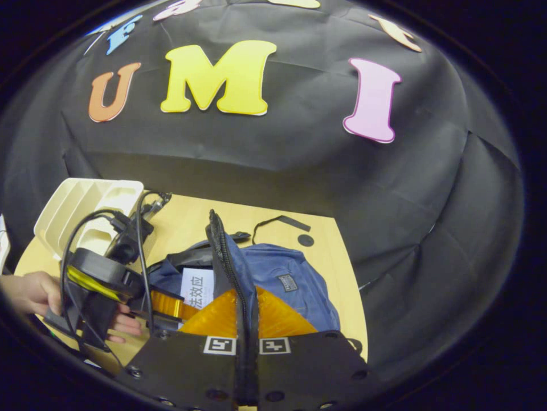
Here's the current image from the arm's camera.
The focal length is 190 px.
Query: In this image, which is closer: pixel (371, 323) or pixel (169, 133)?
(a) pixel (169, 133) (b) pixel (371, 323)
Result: (a) pixel (169, 133)
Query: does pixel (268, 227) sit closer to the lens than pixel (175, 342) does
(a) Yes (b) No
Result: (b) No
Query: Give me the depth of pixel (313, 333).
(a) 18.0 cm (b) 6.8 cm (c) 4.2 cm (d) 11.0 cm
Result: (b) 6.8 cm
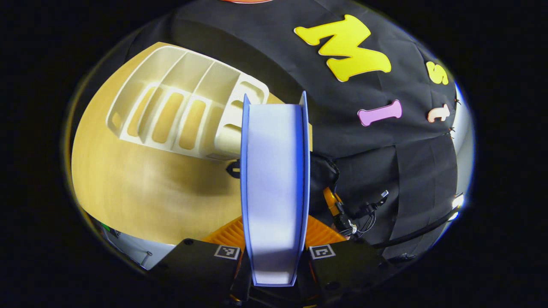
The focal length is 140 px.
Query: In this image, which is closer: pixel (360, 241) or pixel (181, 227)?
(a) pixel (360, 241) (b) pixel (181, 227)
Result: (a) pixel (360, 241)
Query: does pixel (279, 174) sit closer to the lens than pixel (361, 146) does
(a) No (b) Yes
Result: (b) Yes
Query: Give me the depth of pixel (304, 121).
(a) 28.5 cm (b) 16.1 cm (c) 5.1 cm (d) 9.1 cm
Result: (d) 9.1 cm
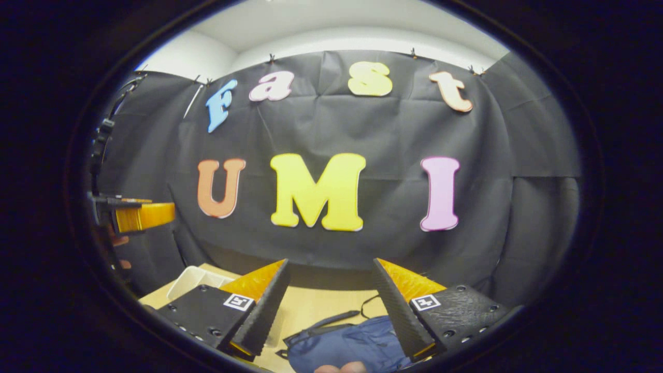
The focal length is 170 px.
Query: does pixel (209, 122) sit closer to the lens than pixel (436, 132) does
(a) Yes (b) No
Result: (b) No
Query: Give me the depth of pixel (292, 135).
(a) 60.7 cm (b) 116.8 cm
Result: (a) 60.7 cm
